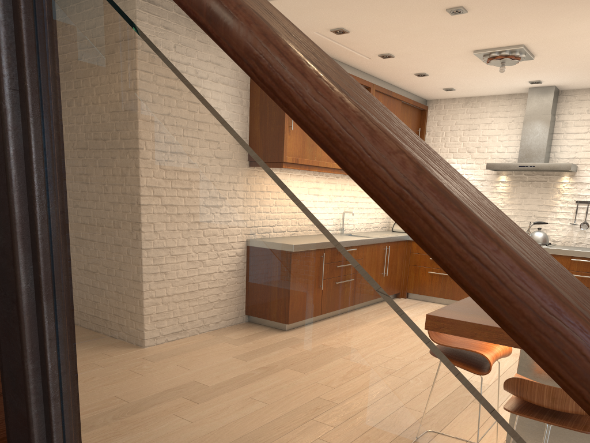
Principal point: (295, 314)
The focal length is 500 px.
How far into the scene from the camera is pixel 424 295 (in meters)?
7.19

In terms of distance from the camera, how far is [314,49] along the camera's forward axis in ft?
1.43

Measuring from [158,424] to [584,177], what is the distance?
703 centimetres

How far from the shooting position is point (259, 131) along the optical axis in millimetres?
4994

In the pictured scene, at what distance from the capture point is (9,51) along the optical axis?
65cm

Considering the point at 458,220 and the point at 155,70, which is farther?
the point at 155,70

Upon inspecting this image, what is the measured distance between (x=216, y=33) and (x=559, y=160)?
711cm

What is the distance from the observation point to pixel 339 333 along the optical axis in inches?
17.4

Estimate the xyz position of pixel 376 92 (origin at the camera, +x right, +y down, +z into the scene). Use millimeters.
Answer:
(991, -2711, 6106)

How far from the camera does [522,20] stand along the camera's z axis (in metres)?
3.94

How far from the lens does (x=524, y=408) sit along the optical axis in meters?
2.05

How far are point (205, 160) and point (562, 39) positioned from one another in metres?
5.05

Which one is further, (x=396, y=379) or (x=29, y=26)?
(x=29, y=26)

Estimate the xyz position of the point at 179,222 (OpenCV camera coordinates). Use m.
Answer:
(-0.13, -0.10, 0.54)

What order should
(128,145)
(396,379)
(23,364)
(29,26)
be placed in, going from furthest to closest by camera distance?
(23,364) > (29,26) > (128,145) > (396,379)

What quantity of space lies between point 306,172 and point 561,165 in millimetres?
3039

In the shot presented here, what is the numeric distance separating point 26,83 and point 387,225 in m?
7.53

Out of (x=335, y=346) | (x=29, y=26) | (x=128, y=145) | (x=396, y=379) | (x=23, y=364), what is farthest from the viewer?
(x=23, y=364)

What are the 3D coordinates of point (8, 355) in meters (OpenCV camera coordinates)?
(-0.44, 0.06, 0.77)

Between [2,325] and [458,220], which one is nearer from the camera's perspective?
[458,220]

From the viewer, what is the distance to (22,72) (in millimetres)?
653

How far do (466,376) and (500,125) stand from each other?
4198mm

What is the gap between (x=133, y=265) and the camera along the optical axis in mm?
606
